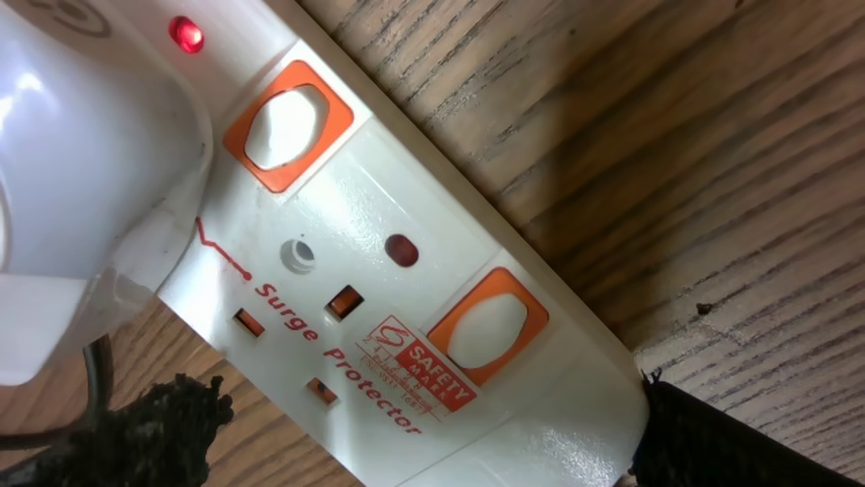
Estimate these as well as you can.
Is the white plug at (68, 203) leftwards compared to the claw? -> yes
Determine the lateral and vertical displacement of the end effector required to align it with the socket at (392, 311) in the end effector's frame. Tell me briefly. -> Slide 0.7 centimetres to the left and 2.1 centimetres up.
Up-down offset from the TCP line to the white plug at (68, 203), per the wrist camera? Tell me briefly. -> Roughly 5.2 centimetres up.
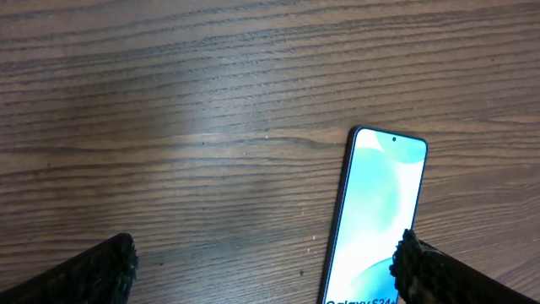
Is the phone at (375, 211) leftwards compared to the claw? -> no
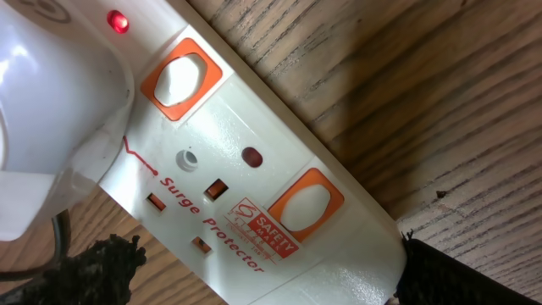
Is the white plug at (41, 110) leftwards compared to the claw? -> yes
